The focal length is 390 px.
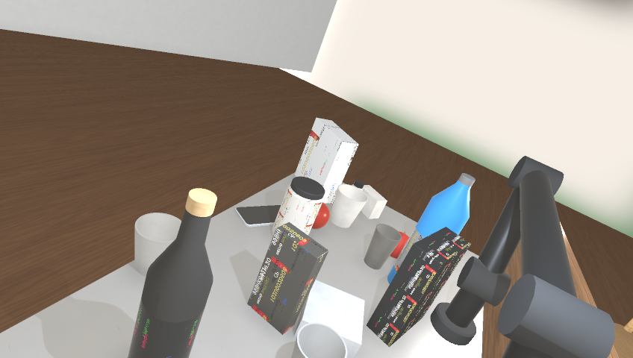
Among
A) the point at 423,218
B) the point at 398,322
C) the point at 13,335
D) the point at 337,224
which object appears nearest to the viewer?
the point at 13,335

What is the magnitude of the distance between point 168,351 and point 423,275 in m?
0.426

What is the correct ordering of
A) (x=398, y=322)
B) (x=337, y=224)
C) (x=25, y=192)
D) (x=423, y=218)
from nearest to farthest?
(x=398, y=322)
(x=423, y=218)
(x=337, y=224)
(x=25, y=192)

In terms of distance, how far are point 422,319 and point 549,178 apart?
396 mm

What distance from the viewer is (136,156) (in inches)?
85.98

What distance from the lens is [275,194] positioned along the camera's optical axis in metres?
1.106

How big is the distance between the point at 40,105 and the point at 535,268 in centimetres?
270.2

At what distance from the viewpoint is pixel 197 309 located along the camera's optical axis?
0.456 meters

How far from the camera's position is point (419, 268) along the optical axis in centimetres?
68.3

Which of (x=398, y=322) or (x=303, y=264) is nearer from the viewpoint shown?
(x=303, y=264)

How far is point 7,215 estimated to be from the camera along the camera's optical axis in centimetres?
149.0

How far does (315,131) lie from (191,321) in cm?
79.7

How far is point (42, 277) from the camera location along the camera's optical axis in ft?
4.294

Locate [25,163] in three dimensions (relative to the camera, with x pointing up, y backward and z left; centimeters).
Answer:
(7.1, -179.2, 134.6)

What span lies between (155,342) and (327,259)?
0.510 meters

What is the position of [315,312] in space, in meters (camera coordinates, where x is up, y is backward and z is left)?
(-0.239, -0.690, 0.002)

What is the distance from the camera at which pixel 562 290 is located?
15.70 inches

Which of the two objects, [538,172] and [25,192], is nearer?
[538,172]

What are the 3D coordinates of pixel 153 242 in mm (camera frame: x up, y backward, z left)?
(-105, -637, 268)

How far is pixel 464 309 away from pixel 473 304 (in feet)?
0.071

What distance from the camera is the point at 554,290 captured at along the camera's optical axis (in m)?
0.392

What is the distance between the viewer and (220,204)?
2069mm

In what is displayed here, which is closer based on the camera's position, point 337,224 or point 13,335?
point 13,335
